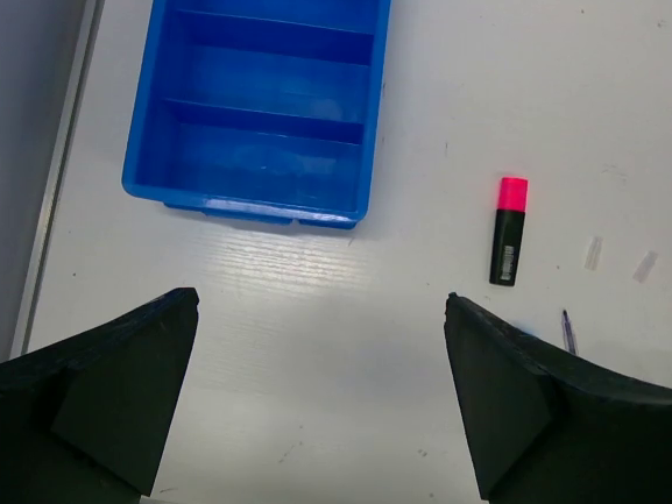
distance from camera to point [18, 313] (metres)? Answer in JSON.
Answer: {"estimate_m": 0.448}
Find how much deeper point [649, 105] is than point [375, 49] in this image. Give it in metres. Answer in JSON.
Answer: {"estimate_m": 0.085}
Say how far point [7, 328] is from point [18, 313]. Give it in metres. Answer in JSON.
Answer: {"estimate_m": 0.017}
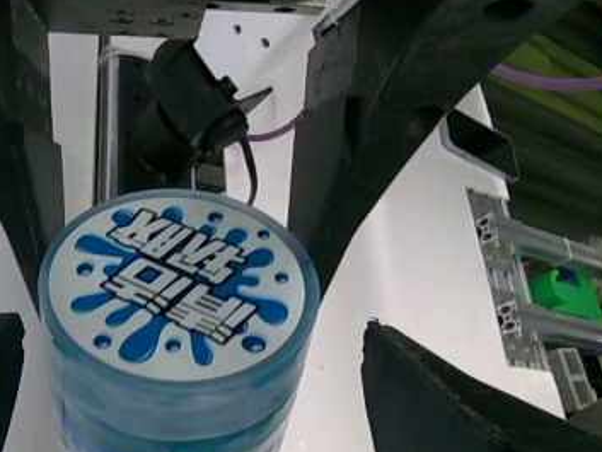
distance from camera to point [474, 263] (metres)? Answer in JSON.
Answer: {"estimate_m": 0.861}
Find how much deeper point [423, 270] is than point [237, 312] in this image. Give it in metres. Answer in JSON.
Answer: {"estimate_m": 0.646}
Say how far point [237, 312] is from point [423, 270]. Give it in metres. Answer in JSON.
Answer: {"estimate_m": 0.665}
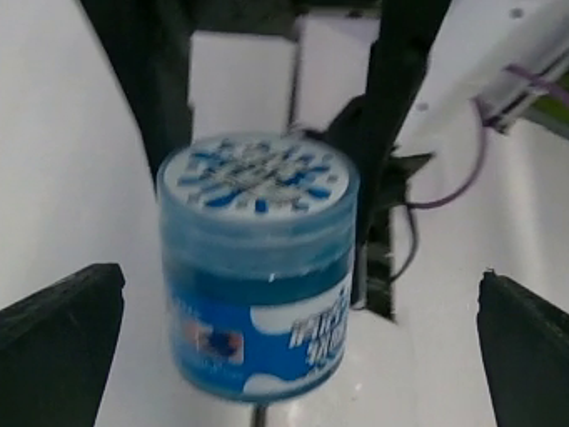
distance from camera to point [241, 152] (metres)? Answer in JSON.
Answer: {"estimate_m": 0.224}
Say how far point [50, 351] is from point [466, 157]. Give it in metres. Answer in JSON.
Answer: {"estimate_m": 0.785}
